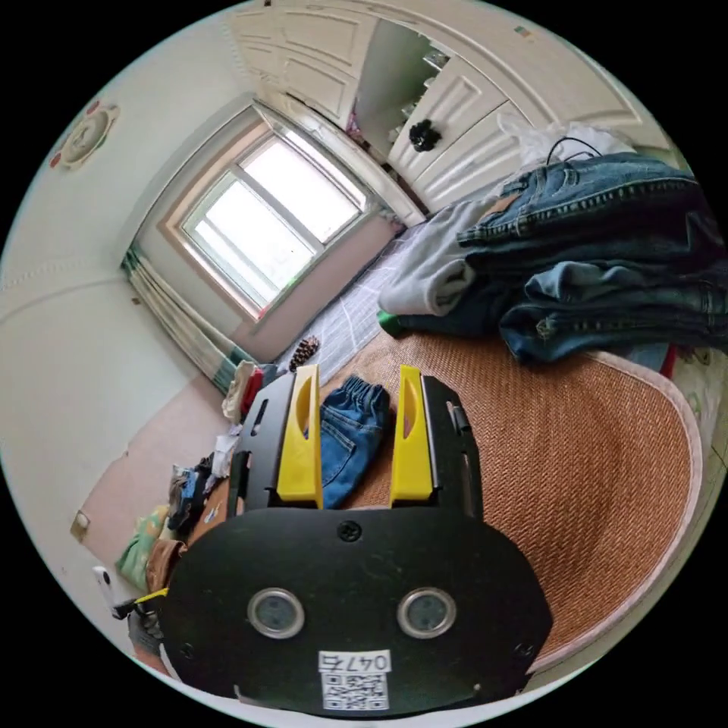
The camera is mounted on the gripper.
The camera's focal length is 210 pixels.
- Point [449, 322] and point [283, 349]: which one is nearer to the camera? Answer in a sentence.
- Looking at point [449, 322] and point [283, 349], the camera sits closer to point [449, 322].
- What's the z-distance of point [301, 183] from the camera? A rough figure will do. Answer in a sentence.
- Point [301, 183] lies at roughly 8ft from the camera.
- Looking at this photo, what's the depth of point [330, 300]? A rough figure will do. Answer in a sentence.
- Point [330, 300] lies at roughly 10ft from the camera.
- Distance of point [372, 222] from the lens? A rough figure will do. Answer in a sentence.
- Point [372, 222] has a depth from the camera of 8ft.
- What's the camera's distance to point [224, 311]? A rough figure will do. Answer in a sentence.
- Relative to the camera, point [224, 311] sits at a depth of 9ft.
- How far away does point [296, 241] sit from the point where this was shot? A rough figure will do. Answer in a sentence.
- Point [296, 241] appears at a camera distance of 9ft.
